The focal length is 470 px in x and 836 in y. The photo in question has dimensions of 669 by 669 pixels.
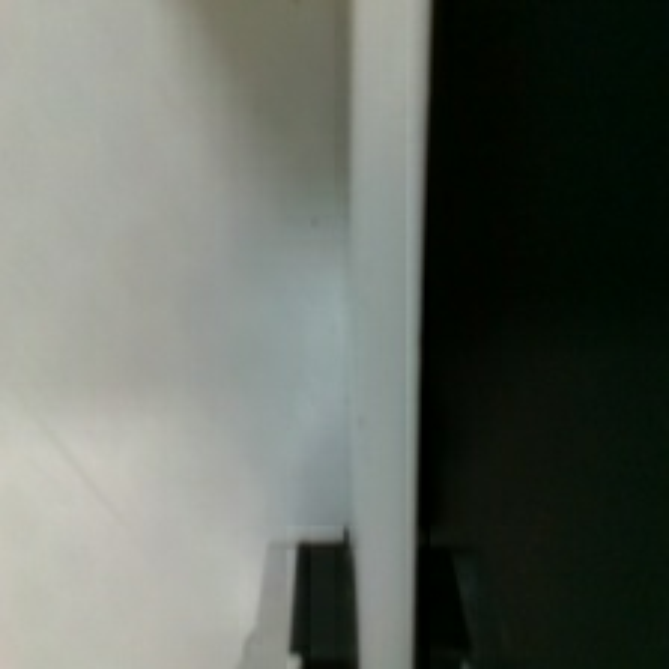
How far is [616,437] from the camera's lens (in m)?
0.093

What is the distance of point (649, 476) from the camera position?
0.095 m

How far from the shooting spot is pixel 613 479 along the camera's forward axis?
0.313ft

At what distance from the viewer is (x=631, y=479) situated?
95 mm

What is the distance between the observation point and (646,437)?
0.093 m
